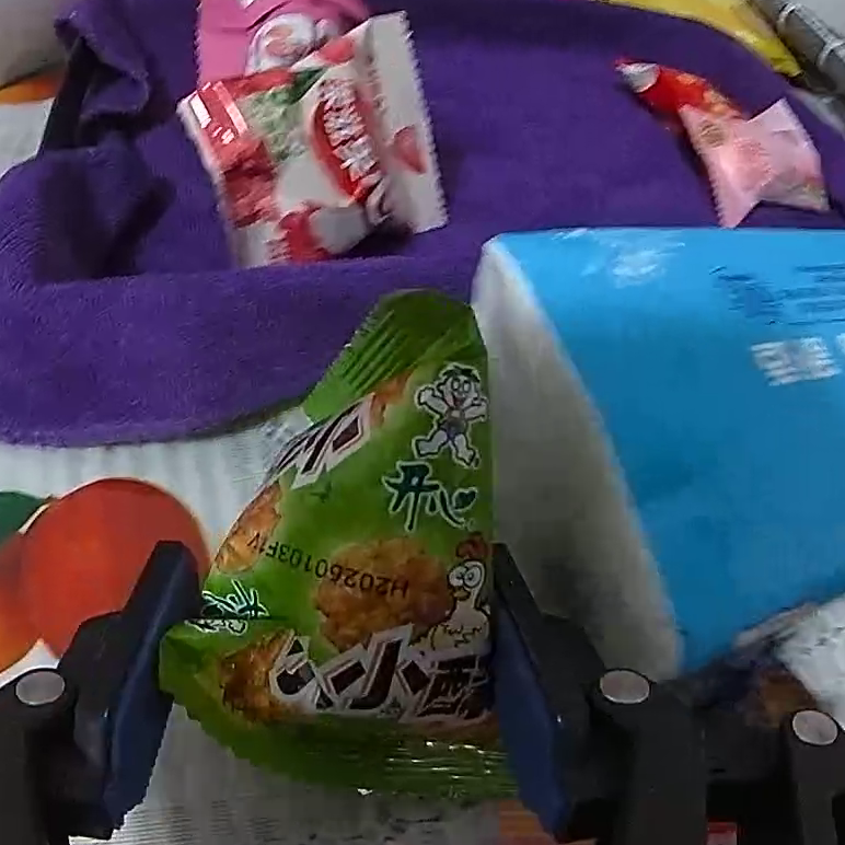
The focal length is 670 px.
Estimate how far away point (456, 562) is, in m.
0.092
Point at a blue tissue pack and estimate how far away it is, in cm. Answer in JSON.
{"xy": [760, 416], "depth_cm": 9.6}
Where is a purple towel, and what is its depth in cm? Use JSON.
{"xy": [146, 326], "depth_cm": 13.5}
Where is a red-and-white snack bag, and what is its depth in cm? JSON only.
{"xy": [322, 154], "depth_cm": 16.1}
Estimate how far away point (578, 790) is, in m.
0.063
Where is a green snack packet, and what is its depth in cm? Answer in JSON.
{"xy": [360, 566], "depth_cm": 9.0}
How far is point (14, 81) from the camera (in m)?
0.266
